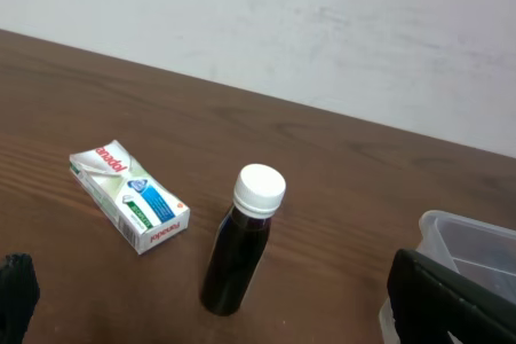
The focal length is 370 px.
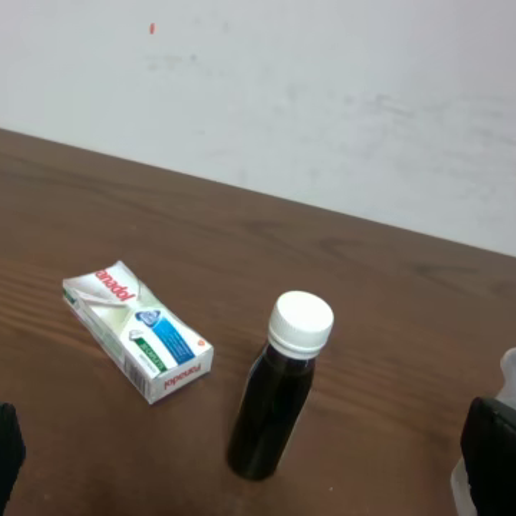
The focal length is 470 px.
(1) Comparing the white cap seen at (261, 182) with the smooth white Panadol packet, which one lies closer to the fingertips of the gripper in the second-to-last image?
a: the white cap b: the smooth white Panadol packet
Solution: a
